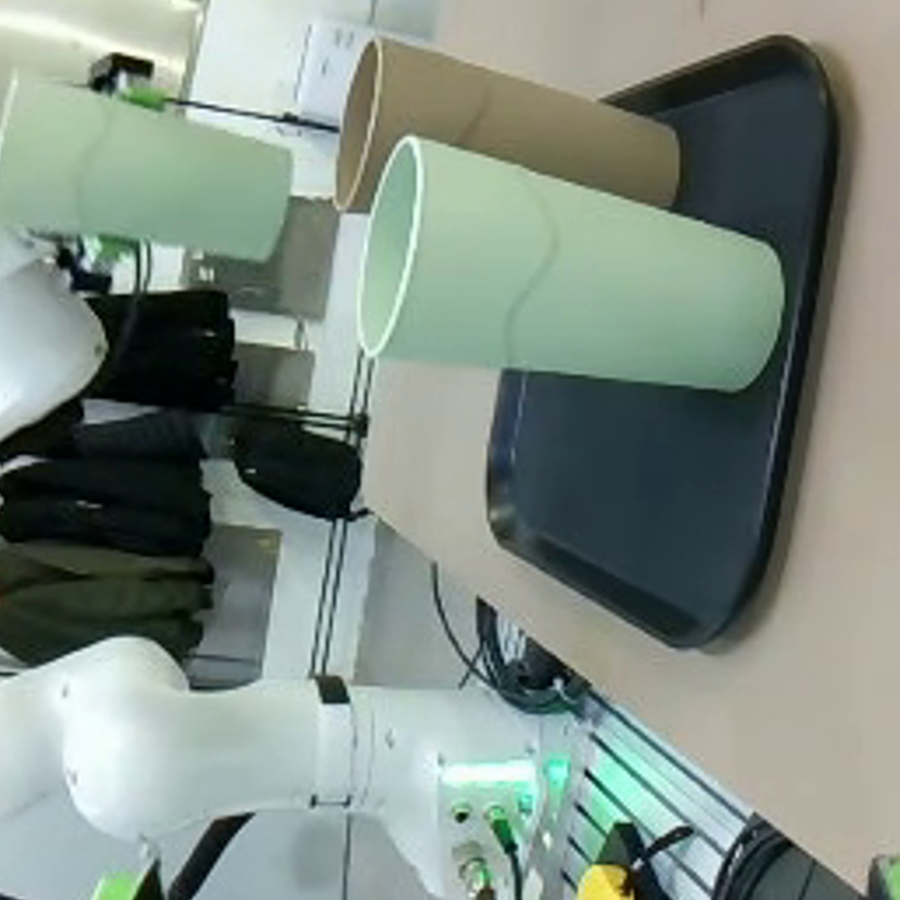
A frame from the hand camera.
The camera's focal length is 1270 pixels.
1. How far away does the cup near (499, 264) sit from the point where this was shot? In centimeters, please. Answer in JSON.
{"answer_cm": 45.3}
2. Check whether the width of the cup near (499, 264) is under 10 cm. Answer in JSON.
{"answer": true}
